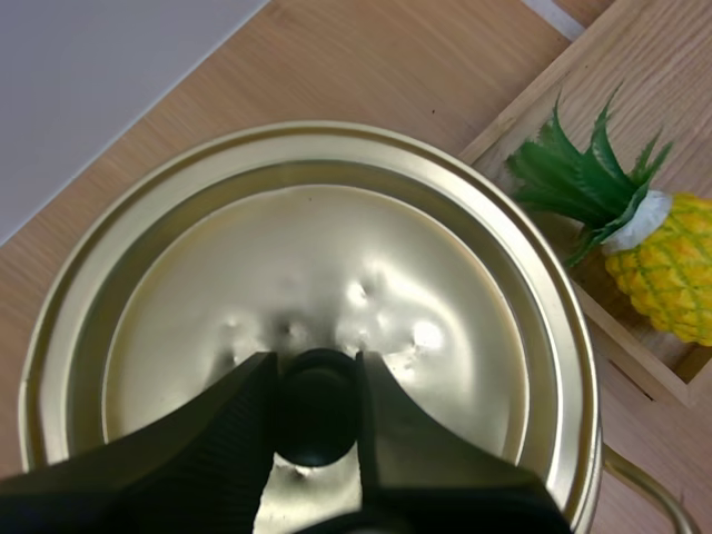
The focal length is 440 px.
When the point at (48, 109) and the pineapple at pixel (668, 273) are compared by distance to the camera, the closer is the pineapple at pixel (668, 273).
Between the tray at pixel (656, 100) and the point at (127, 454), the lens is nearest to the point at (127, 454).
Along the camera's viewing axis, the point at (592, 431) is 14.9cm out.
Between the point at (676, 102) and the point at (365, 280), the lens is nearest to the point at (365, 280).
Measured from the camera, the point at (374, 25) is 25.2cm away.
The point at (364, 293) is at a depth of 15.1cm.
